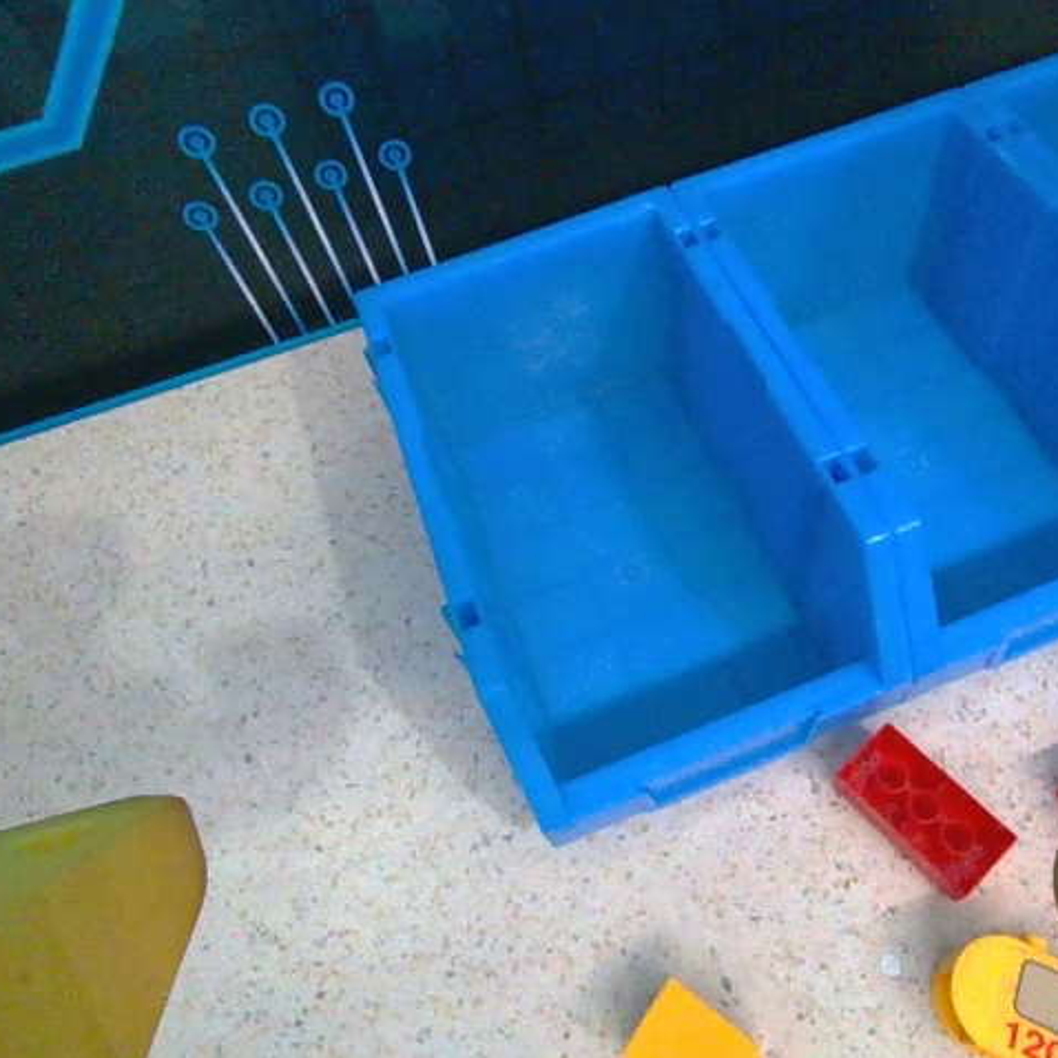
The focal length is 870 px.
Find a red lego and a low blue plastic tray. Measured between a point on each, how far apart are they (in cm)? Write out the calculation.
Red lego: pixel (899, 786), depth ≈ 34.6 cm
Low blue plastic tray: pixel (784, 441), depth ≈ 34.1 cm
Gap across the image ≈ 14.6 cm
Depth gap = 34.6 − 34.1 = 0.5 cm
Total distance = √(gap across the image² + depth gap²) = √(14.6² + 0.5²) = 14.6 cm
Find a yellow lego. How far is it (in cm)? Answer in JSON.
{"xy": [682, 1030], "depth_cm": 30.0}
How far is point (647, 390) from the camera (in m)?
0.476
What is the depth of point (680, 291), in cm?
40.5
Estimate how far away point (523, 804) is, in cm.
37.5
